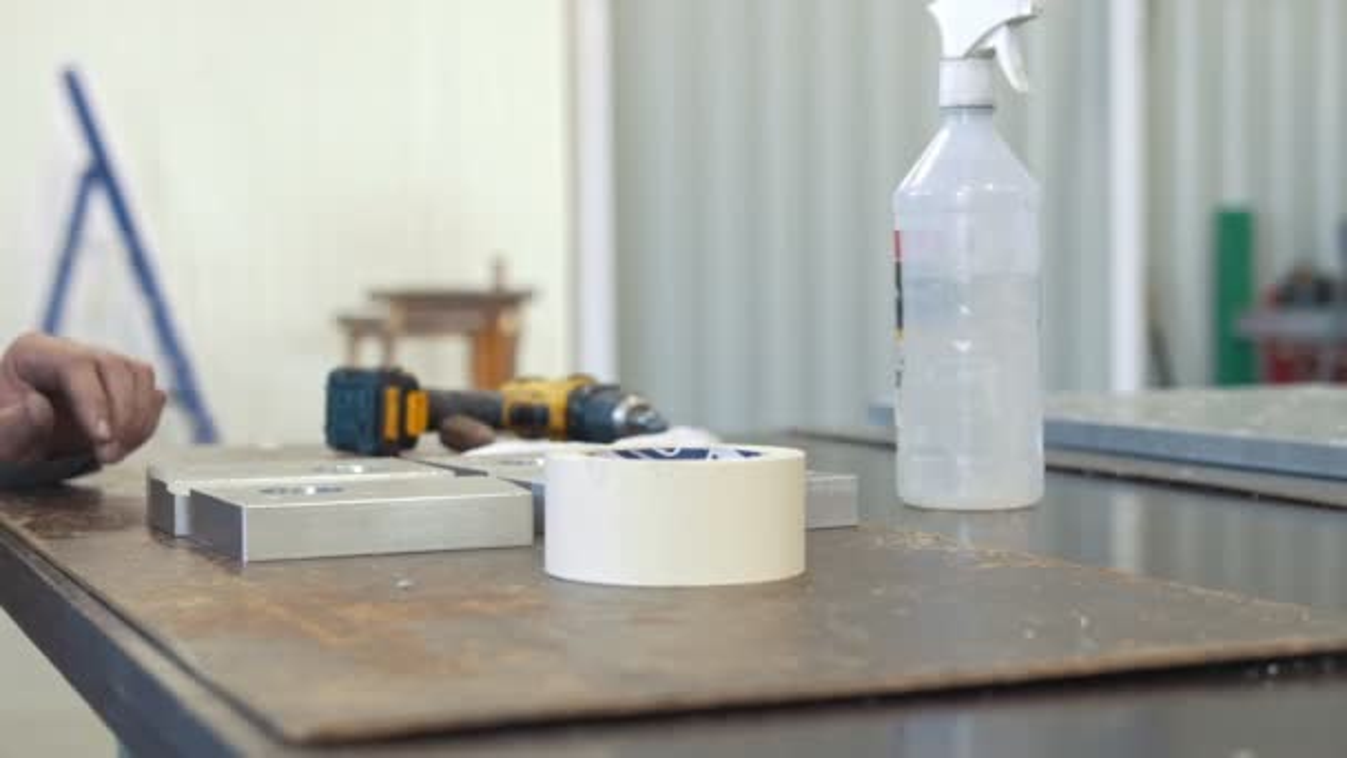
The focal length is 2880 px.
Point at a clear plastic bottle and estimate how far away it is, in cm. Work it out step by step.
Position in the image: (969, 313)
Edge pixels: (969, 60), (969, 508)
Apparent span = 508 - 60 = 448 px
True span ≈ 24.8 cm
Distance = focal length × true span / apparent span = 2880 × 24.8 / 448 = 159.4 cm
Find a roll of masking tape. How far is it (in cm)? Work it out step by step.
Position in the image: (676, 515)
Edge pixels: (548, 519), (803, 513)
Apparent span = √((803 - 548)² + (519 - 513)²) = 255 px
True span ≈ 11.5 cm
Distance = focal length × true span / apparent span = 2880 × 11.5 / 255 = 129.9 cm
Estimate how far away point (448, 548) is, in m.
1.416
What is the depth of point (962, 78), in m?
1.586
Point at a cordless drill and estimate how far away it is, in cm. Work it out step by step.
Position in the image: (508, 408)
Edge pixels: (331, 408), (667, 426)
Apparent span = √((667 - 331)² + (426 - 408)²) = 336 px
True span ≈ 22.0 cm
Distance = focal length × true span / apparent span = 2880 × 22.0 / 336 = 188.6 cm
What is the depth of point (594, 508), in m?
1.309
